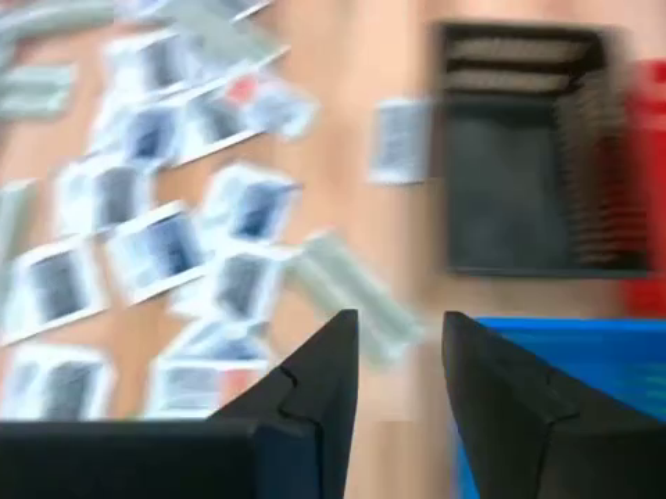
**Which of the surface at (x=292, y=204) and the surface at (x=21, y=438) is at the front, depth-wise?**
surface at (x=21, y=438)

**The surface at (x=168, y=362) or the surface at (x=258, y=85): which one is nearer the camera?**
surface at (x=168, y=362)

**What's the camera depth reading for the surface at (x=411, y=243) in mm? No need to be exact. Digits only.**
275

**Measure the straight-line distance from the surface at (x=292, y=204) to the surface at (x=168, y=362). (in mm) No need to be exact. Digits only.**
115

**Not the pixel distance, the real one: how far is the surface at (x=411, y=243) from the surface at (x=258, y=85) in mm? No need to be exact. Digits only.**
149

